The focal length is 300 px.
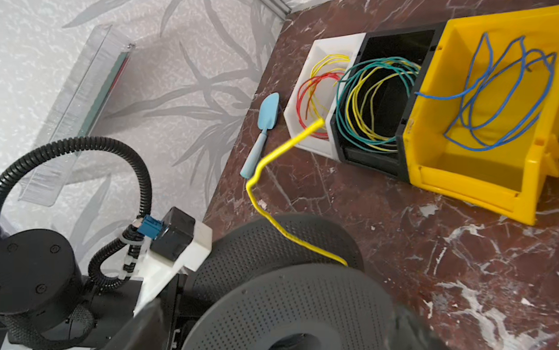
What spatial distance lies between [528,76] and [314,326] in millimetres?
339

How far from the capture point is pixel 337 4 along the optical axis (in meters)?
0.654

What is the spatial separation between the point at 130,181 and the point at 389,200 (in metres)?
0.628

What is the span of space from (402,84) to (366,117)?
0.244ft

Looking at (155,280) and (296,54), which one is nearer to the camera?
(155,280)

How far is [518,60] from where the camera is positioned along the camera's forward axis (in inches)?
12.63

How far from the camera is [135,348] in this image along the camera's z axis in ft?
0.269

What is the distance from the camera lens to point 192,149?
2.705 feet

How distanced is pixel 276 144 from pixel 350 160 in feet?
0.817

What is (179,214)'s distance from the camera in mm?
279

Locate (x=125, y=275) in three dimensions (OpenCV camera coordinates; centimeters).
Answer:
(-14.9, 8.9, 29.6)

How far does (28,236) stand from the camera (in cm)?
23.5

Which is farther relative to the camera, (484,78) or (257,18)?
(257,18)

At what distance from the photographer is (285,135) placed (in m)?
0.652

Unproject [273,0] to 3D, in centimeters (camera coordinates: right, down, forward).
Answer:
(-2.0, -47.1, 82.1)

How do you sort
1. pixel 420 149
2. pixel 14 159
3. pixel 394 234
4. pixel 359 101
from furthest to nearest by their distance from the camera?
pixel 14 159, pixel 359 101, pixel 394 234, pixel 420 149

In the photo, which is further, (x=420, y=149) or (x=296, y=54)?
(x=296, y=54)

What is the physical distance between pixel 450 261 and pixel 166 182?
679mm

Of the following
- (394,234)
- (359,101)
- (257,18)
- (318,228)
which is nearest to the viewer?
(318,228)

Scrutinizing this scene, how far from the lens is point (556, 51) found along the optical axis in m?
0.280

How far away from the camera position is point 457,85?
362mm

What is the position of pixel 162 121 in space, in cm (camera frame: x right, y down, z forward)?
(-30.6, -13.3, 76.3)

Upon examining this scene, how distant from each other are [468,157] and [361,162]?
0.428 feet
